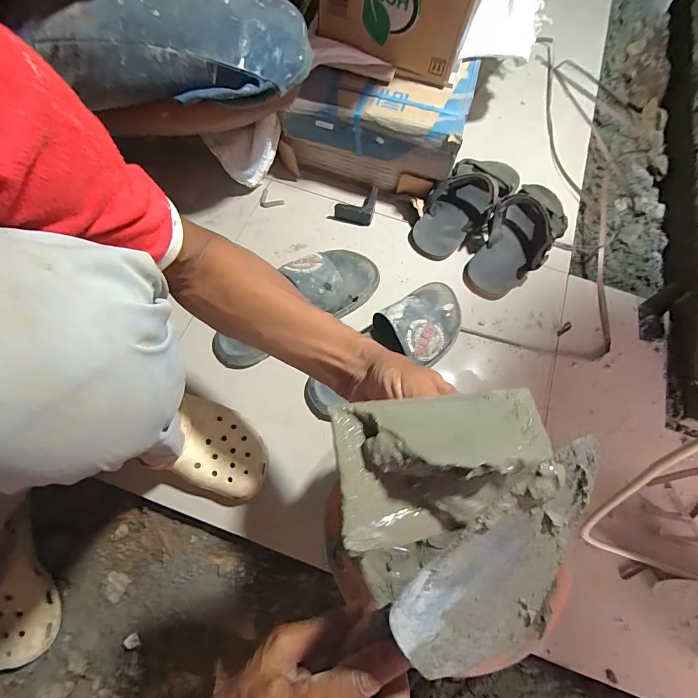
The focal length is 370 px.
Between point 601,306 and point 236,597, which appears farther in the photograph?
point 601,306

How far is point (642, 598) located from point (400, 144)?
746 mm

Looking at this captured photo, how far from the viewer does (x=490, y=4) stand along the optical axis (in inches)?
28.30

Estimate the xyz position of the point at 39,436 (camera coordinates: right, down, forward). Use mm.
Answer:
(-125, 35, 148)

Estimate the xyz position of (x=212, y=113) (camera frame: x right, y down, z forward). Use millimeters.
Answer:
(-181, -313, 488)

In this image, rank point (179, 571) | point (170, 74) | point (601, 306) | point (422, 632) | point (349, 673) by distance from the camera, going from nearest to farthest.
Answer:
point (422, 632) < point (349, 673) < point (170, 74) < point (179, 571) < point (601, 306)

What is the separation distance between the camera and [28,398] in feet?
0.46

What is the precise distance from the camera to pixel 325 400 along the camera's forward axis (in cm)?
54.8

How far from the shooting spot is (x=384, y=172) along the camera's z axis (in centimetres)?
67.2

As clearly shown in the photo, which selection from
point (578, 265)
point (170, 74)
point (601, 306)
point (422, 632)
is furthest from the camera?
point (578, 265)

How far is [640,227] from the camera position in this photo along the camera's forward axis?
2.448 feet

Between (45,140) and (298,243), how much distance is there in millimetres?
521

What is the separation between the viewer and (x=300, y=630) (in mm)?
272

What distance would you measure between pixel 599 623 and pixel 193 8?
0.93 m

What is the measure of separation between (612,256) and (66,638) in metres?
1.09

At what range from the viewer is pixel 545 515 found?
19.7 centimetres

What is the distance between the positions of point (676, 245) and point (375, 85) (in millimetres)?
647

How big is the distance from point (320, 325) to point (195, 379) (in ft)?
1.08

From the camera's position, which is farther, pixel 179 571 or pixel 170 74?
pixel 179 571

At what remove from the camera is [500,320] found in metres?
0.64

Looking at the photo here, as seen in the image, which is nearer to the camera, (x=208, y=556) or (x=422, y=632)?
(x=422, y=632)

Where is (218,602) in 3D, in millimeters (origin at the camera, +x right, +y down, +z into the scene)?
(-178, 344, 497)

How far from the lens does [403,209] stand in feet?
2.33
